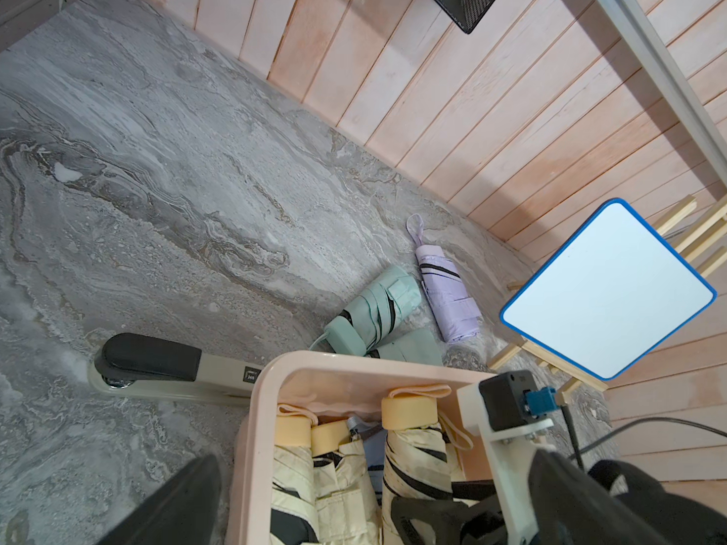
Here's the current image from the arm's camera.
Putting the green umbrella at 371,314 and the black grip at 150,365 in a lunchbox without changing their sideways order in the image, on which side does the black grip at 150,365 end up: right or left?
left
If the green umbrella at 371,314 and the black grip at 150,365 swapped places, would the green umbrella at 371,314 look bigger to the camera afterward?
yes
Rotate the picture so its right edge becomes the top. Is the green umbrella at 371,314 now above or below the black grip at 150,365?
above
